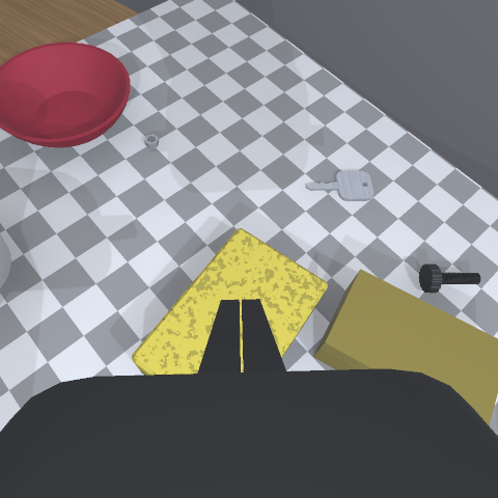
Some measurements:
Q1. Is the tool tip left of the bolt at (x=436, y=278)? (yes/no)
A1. yes

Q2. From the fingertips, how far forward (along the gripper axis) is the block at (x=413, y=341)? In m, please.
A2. ~0.062 m

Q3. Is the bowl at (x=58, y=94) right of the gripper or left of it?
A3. left

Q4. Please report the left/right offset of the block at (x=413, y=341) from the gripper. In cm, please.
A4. right 9.7 cm

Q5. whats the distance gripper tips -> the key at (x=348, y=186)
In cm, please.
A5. ~19.0 cm

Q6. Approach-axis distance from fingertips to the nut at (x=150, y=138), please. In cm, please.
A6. ~19.2 cm

